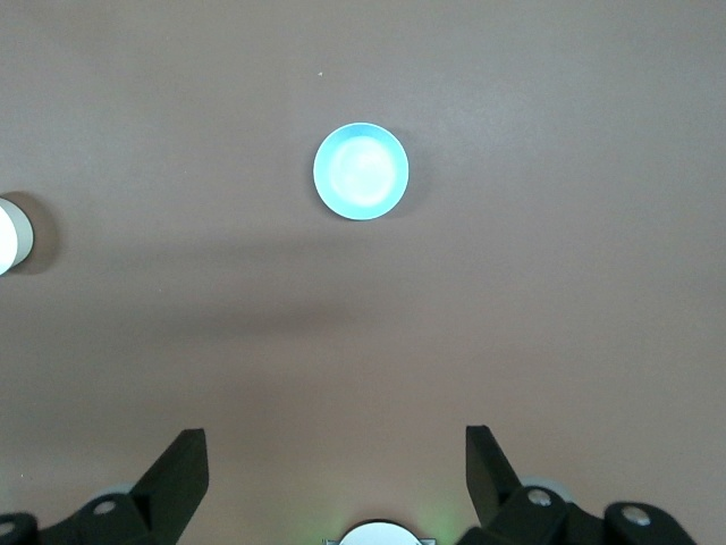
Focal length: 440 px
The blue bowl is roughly 12.4 cm across.
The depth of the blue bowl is 58.8 cm.
